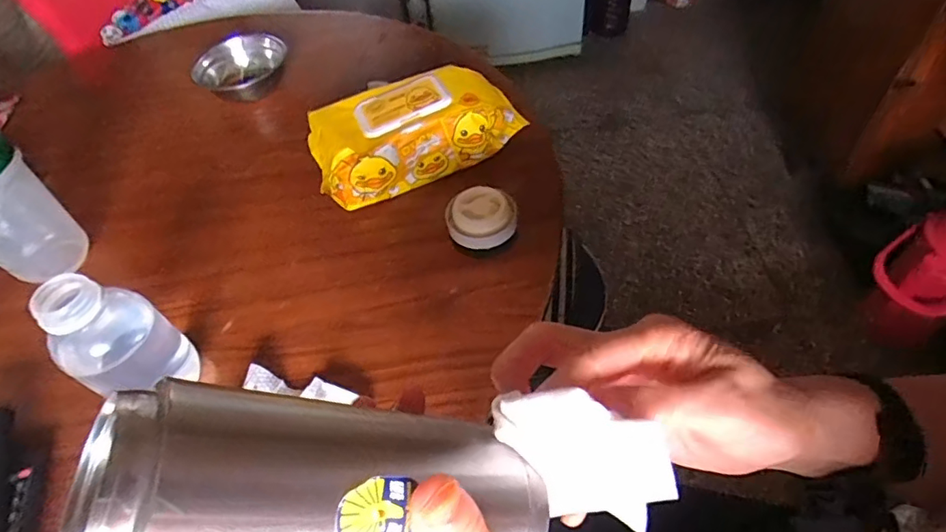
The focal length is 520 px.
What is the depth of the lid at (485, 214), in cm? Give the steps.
Edge pixels: (445, 218), (517, 218)
True span ≈ 7.0 cm
Apparent span = 517 − 445 = 72 px
Depth = focal length × true span ÷ apparent span = 520 × 7.0 ÷ 72 = 50.6 cm
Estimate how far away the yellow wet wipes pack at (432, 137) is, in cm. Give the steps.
Edge pixels: (320, 192), (523, 116)
True span ≈ 23.9 cm
Apparent span = √((523 − 320)² + (192 − 116)²) = 217 px
Depth = focal length × true span ÷ apparent span = 520 × 23.9 ÷ 217 = 57.3 cm
